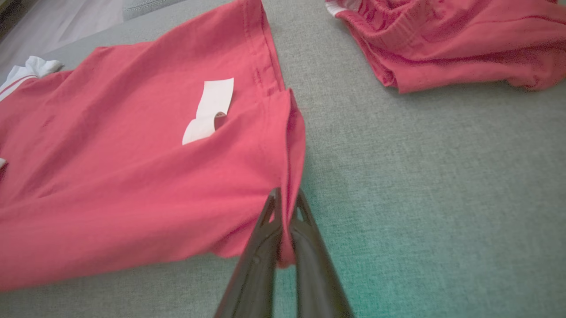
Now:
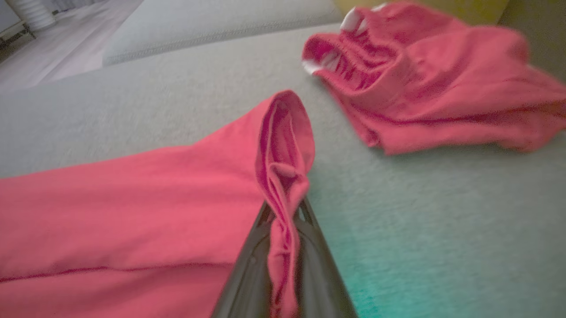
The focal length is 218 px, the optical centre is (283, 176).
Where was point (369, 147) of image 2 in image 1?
[385, 87]
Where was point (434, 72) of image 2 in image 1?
[453, 11]
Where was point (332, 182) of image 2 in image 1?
[350, 119]
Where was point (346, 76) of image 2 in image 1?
[368, 16]
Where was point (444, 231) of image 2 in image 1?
[443, 158]
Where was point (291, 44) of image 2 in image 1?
out of view
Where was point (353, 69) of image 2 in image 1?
[375, 9]
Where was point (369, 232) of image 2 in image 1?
[378, 158]
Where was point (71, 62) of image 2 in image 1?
[84, 16]
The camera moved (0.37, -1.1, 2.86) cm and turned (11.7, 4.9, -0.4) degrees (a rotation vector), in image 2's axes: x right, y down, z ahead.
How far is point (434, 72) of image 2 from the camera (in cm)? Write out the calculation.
Same point in image 1: (453, 11)
Lens distortion: too large to triangulate
Depth ≈ 13.3 cm
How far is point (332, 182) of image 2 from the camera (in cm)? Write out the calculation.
Same point in image 1: (350, 119)
Lens distortion: small
Without the rotation = (350, 119) rotated by (-11.7, -4.9, 0.4) degrees = (329, 166)
Shift in y = 166 - 182 = -16 px
Pixels from centre = 166 - 176 = -10 px
Depth = (focal length × move down - pixels from centre × move ahead) / shift = (218 × (-1.1) - (-10) × 2.86) / (-16) = (-239.8 - (-28.6)) / (-16) = -211.2 / (-16) = 13.2 cm
